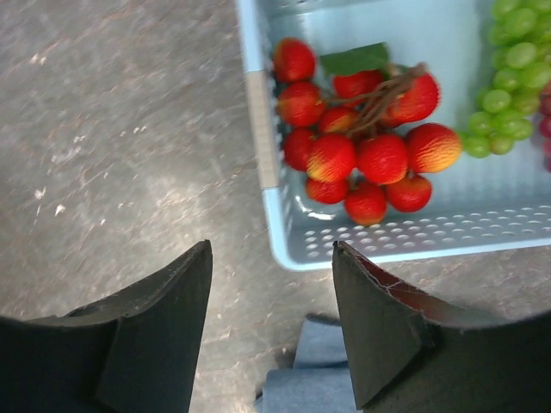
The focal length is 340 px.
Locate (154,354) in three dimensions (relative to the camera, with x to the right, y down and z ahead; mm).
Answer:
(-28, 35, 79)

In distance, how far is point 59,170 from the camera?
12.99 inches

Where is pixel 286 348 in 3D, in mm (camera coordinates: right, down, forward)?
(12, 152, 363)

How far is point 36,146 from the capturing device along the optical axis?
0.325m

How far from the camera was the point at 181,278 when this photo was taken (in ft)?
0.332

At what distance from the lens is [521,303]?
339mm

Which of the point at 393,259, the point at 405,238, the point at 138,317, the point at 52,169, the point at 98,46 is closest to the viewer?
the point at 138,317

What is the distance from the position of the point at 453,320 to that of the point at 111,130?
13.05 inches

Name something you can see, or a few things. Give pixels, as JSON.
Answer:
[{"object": "light-blue mesh basket", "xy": [261, 129]}]

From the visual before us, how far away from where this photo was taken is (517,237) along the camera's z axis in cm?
24.4

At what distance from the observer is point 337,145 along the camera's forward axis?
9.69 inches

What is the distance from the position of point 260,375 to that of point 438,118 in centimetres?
32.1

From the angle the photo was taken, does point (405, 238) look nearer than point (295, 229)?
Yes

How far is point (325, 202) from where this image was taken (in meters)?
0.297

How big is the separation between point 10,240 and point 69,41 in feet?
0.696

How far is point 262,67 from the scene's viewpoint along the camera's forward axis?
0.221 meters

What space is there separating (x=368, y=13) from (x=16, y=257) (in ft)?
1.384

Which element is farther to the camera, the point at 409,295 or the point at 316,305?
the point at 316,305
